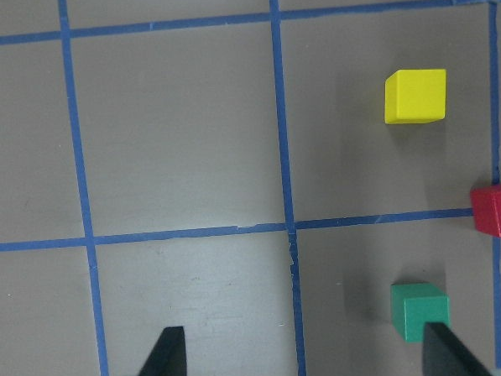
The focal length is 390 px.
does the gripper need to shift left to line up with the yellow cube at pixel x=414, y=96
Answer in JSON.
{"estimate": false}
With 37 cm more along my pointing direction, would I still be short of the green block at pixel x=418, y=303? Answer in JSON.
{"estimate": false}
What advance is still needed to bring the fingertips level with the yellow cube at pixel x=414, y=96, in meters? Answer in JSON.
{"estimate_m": 0.255}
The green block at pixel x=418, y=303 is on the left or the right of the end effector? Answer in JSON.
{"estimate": "right"}
